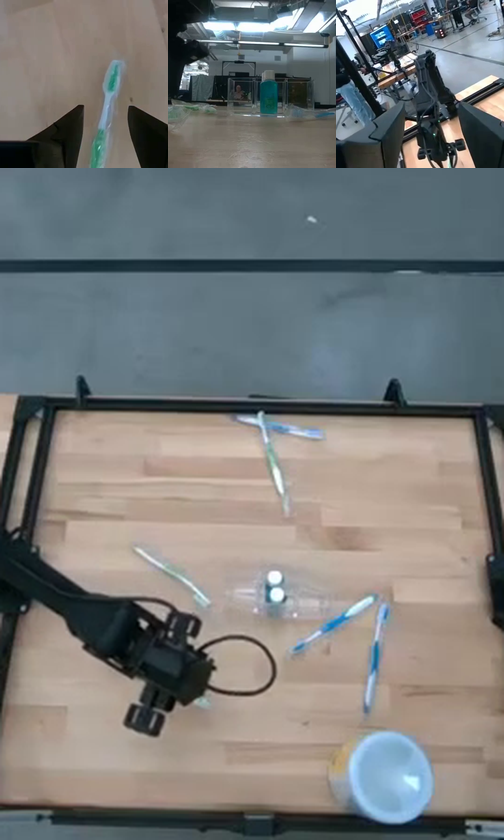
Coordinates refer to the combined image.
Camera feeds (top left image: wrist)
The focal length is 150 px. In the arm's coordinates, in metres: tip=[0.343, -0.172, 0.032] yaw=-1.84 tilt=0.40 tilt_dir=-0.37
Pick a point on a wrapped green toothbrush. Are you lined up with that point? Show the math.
Wrapped green toothbrush: pixel (107, 101)
Going straight down, the gripper lands at: (100, 106)
Error right in the image: about 0.007 m
Error up in the image: about 0.006 m
Image right, in the arm's axes = (cos(yaw), sin(yaw)) = (cos(-1.84), sin(-1.84)) = (-0.266, -0.964)
Image up, in the arm's axes = (-sin(yaw), cos(yaw)) = (0.964, -0.266)
Move = error right * image right + error up * image up = 0.007 * (-0.266, -0.964) + 0.006 * (0.964, -0.266) = (0.004, -0.008) m
New position = tip + move = (0.343, -0.172) + (0.004, -0.008) = (0.347, -0.180) m
Length of the move = sqrt(0.004^2 + (-0.008)^2) = 0.009 m
Lined up (within 0.02 m)? 0.009 < 0.02, so yes
